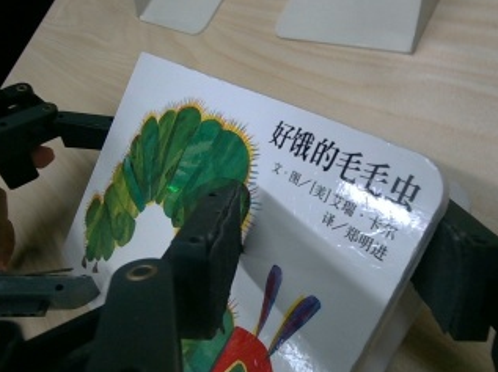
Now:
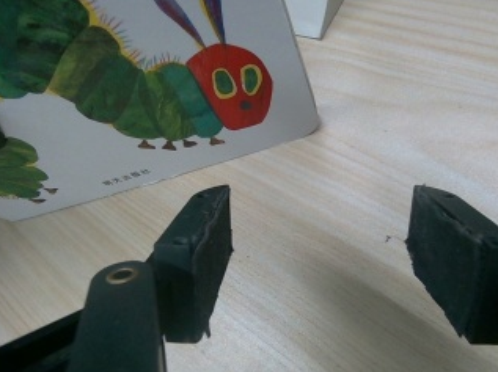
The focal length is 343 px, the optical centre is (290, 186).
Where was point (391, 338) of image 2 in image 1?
out of view
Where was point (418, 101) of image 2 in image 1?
out of view
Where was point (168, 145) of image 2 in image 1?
moved
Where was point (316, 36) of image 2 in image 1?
[407, 50]
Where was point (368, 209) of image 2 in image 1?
hidden
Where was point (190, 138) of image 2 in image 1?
moved
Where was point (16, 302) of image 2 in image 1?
hidden
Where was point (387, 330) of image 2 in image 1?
out of view
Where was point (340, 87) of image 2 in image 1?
[441, 117]
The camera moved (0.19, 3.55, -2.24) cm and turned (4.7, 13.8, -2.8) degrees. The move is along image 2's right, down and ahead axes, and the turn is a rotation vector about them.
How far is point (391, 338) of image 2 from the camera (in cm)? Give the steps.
In image 1: out of view, so can't triangulate
Depth ≈ 12.1 cm
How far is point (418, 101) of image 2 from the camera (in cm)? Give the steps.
In image 1: out of view, so can't triangulate
Depth ≈ 15.4 cm
